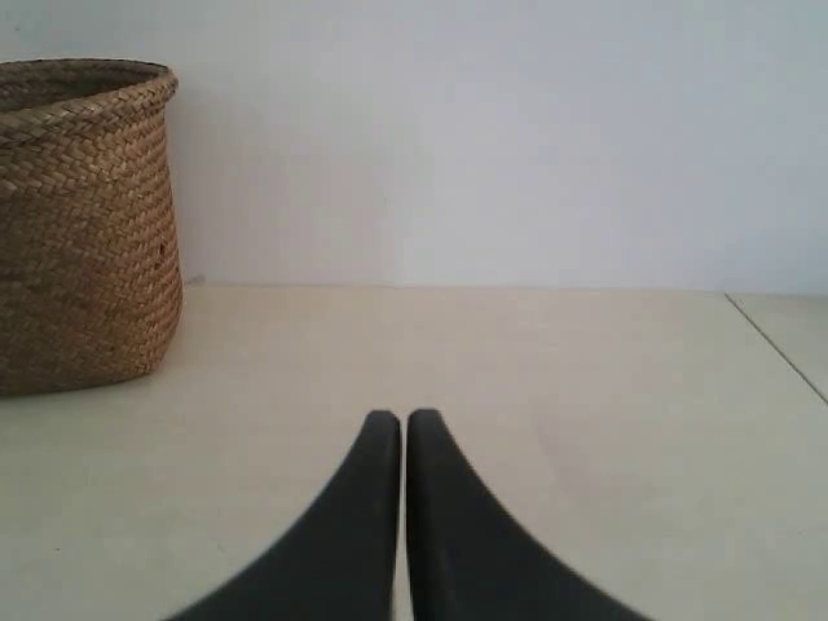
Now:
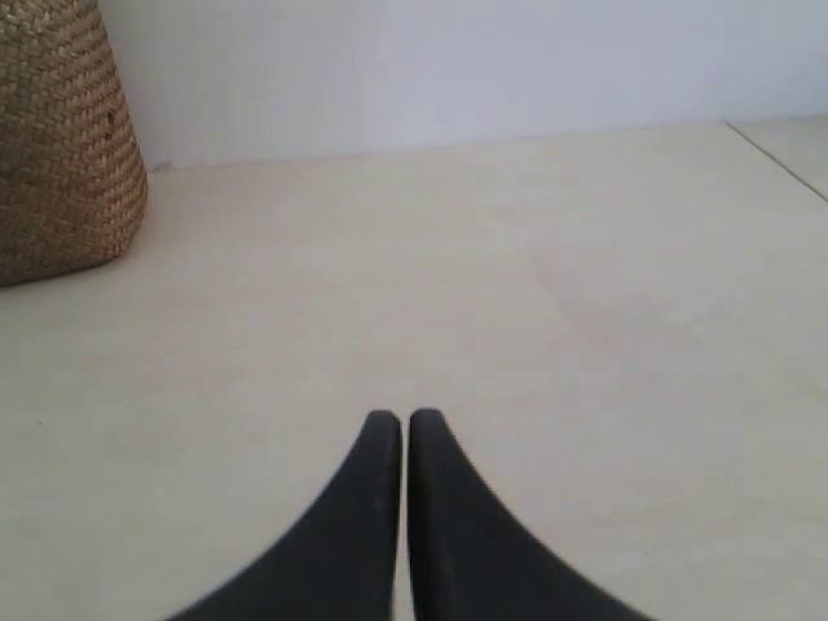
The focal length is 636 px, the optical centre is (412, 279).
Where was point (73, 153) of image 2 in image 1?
[125, 282]
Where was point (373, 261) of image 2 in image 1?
[386, 405]
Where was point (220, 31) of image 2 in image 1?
[269, 171]
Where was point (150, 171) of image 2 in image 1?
[185, 285]
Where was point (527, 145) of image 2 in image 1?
[538, 295]
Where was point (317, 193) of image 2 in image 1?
[338, 324]
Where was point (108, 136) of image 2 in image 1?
[157, 265]
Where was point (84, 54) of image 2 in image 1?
[149, 195]
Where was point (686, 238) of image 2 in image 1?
[682, 416]
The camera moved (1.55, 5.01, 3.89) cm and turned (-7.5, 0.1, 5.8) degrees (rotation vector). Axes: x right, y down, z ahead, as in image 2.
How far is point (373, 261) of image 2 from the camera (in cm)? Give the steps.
In image 1: (386, 405)
Lens distortion: small
Without the rotation = (386, 405) rotated by (7.5, -0.1, -5.8) degrees = (394, 322)
Shift in y = 322 - 261 = 61 px
Pixels from centre = 322 - 279 = 43 px
Depth = (focal length × move down - pixels from centre × move ahead) / shift = (636 × 5.01 - 43 × 3.89) / 61 = (3186.36 - 167.27) / 61 = 3019.09 / 61 = 49.5 cm
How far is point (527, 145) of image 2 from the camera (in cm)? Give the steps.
In image 1: (538, 295)
Lens distortion: small
Without the rotation = (538, 295) rotated by (7.5, -0.1, -5.8) degrees = (534, 199)
Shift in y = 199 - 145 = 54 px
Pixels from centre = 199 - 279 = -80 px
Depth = (focal length × move down - pixels from centre × move ahead) / shift = (636 × 5.01 - (-80) × 3.89) / 54 = (3186.36 - (-311.2)) / 54 = 3497.56 / 54 = 64.8 cm
